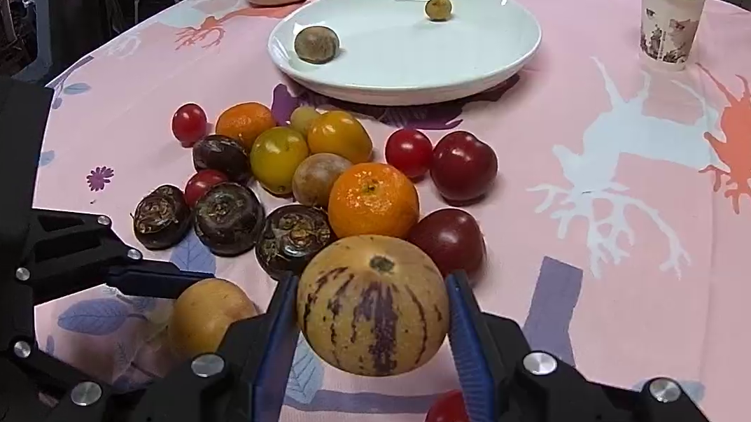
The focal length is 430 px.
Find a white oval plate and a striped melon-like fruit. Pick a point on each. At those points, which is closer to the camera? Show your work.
White oval plate: at (399, 57), depth ~ 39.3 cm
Striped melon-like fruit: at (372, 297), depth ~ 9.7 cm
Depths: 9.7 < 39.3
Closer: striped melon-like fruit
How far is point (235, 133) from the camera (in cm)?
29.3
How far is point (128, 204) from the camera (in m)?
0.286
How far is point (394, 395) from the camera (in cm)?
17.4
